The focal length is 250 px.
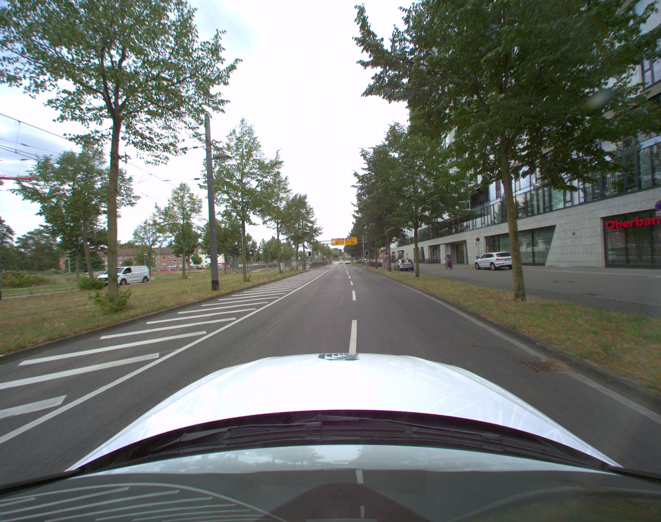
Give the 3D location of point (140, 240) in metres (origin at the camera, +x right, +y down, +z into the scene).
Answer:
(-28.61, -2.75, 36.43)

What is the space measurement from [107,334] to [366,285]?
11.3 metres

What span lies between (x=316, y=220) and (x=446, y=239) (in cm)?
2283

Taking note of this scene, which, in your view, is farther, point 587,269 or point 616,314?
point 587,269

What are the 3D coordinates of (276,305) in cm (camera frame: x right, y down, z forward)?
(-202, 157, 851)

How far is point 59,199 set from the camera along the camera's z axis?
52.8 ft

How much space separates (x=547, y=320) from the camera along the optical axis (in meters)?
5.04

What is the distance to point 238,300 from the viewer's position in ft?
32.5

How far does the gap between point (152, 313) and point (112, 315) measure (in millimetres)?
1008

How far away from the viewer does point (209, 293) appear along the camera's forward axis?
11.4 m

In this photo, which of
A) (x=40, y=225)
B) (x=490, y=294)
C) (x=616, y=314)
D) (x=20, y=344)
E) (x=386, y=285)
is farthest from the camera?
(x=40, y=225)

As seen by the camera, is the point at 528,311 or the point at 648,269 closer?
the point at 528,311

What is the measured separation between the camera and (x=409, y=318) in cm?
635

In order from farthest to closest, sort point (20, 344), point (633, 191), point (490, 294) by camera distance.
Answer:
point (633, 191)
point (490, 294)
point (20, 344)

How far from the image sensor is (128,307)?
7.76 metres

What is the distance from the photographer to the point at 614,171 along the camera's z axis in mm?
6841

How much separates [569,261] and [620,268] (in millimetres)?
3618

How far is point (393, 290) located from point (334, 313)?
526 centimetres

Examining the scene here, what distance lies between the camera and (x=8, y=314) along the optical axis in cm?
822

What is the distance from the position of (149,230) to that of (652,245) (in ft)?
179

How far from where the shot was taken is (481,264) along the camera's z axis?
77.8ft

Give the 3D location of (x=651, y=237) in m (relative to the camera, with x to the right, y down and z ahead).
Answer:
(18.69, -1.28, 14.61)
